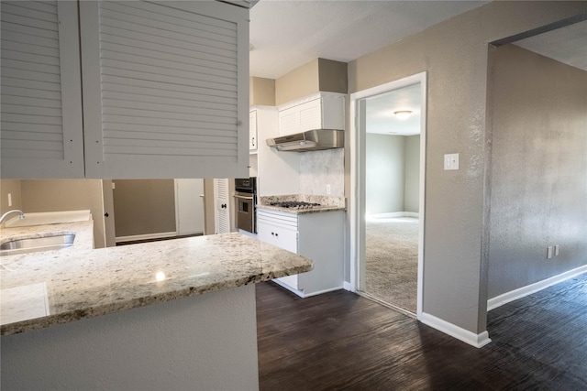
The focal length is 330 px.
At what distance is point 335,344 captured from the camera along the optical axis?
2.39 metres

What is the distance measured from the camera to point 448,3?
2180 mm

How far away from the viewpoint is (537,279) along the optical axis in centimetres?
335

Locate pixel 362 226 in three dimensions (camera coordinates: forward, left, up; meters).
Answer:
(3.47, -0.74, -0.33)

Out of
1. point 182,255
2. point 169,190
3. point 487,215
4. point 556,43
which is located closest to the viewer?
point 182,255

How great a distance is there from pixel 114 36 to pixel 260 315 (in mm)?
2470

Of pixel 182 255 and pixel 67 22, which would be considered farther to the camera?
pixel 182 255

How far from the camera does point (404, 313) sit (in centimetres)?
288

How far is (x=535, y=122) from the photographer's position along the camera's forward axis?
10.3 ft

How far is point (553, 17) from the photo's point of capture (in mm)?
1860

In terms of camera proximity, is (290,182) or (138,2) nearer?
(138,2)

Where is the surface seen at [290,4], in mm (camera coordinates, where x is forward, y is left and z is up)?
(2195, 22, 1294)

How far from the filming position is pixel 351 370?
2.08 meters

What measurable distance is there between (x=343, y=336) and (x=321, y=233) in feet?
3.70

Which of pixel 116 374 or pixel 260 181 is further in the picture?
pixel 260 181

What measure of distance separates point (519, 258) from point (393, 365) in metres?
1.91

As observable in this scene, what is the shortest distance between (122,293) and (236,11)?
1.04 m

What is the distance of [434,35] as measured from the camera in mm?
2523

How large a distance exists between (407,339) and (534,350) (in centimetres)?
84

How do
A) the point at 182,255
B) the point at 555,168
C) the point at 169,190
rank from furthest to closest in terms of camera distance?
the point at 169,190 > the point at 555,168 > the point at 182,255

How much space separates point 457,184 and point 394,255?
2693 mm

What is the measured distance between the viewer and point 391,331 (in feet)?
8.43

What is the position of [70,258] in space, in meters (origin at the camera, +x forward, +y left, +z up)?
(1.32, 0.90, -0.26)
